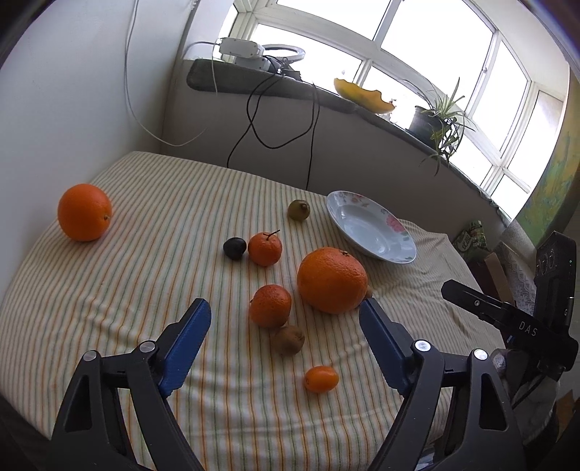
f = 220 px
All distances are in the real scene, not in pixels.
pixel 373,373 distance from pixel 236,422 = 14 cm.
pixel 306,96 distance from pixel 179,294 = 50 cm.
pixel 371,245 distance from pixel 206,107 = 48 cm.
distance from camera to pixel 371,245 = 34 cm.
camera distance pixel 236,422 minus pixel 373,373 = -6 cm.
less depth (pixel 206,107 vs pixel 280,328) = Pixel 280,328.
